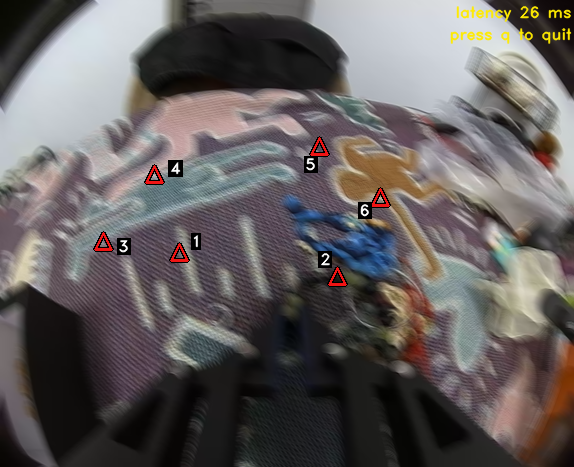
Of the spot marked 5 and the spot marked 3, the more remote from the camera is the spot marked 5.
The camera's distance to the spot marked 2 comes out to 5.7in.
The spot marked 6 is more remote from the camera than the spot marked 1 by 2.0in.
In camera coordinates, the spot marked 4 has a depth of 7.0in.
